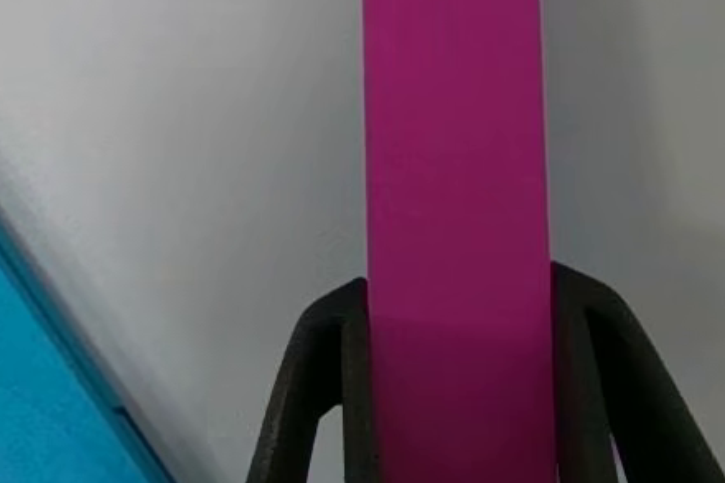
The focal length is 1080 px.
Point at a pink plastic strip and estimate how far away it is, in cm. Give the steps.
Location: (457, 168)
Edges: (370, 330), (548, 323)
Size in pixels = √((548 - 370)² + (330 - 323)²) = 178 px
True size ≈ 2.0 cm
Distance from the camera = focal length × true size / size in pixels = 1080 × 2.0 / 178 = 12.1 cm
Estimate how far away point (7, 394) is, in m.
0.14
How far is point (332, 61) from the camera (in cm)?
13.6
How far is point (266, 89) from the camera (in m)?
0.14
